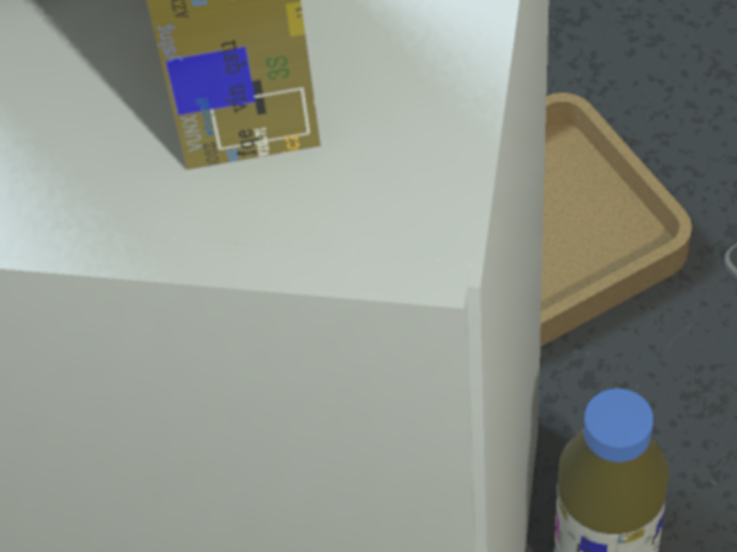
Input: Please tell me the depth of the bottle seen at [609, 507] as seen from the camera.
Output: 82.5 cm
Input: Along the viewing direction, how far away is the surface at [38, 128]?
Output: 52.1 cm
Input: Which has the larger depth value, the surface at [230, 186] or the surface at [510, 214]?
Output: the surface at [510, 214]
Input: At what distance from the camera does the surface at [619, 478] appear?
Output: 81.5 cm
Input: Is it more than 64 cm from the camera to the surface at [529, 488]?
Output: yes
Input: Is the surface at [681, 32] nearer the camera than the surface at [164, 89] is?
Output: no
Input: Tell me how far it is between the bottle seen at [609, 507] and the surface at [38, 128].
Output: 39.6 cm
